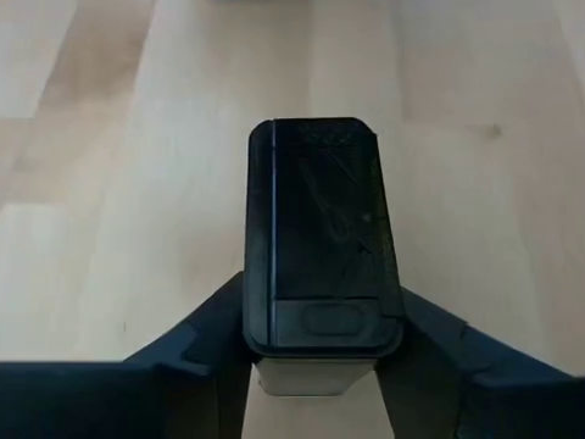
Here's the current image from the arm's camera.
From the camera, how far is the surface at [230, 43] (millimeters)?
217 millimeters.
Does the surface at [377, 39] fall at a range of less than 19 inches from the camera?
Yes.
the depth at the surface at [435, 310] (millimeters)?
82 millimeters.
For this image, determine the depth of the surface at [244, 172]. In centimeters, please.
18.4 centimeters.
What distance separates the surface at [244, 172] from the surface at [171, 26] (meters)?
0.107 meters.
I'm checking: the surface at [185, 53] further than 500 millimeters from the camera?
No.
